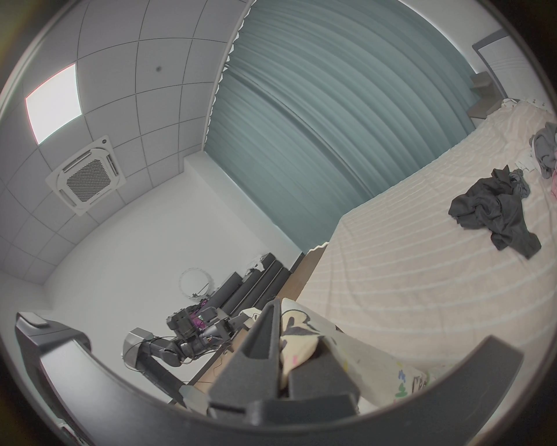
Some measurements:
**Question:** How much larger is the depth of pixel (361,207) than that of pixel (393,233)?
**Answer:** Roughly 0.62m farther from the camera.

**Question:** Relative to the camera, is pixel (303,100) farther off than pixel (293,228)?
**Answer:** No.

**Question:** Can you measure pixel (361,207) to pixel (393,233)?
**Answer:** Estimated: 0.67m.

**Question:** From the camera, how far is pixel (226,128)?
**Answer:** About 2.06m.

